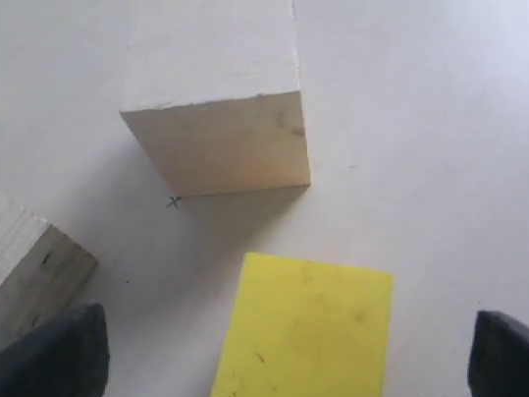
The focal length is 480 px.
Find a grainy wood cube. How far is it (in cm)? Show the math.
Position in the image: (211, 107)
Edges: (123, 101), (298, 85)
Size in pixels = sqrt((298 - 123)^2 + (101 - 85)^2) = 176 px
True size: about 7.7 cm
Depth = focal length * true size / size in pixels = 480 * 7.7 / 176 = 21.0 cm
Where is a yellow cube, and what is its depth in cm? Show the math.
Position in the image: (303, 361)
Edges: (230, 327), (384, 360)
Size in pixels = sqrt((384 - 230)^2 + (360 - 327)^2) = 157 px
True size: about 5.5 cm
Depth = focal length * true size / size in pixels = 480 * 5.5 / 157 = 16.8 cm
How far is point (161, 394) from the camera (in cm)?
23.2
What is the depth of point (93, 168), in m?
0.29
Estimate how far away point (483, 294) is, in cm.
23.8
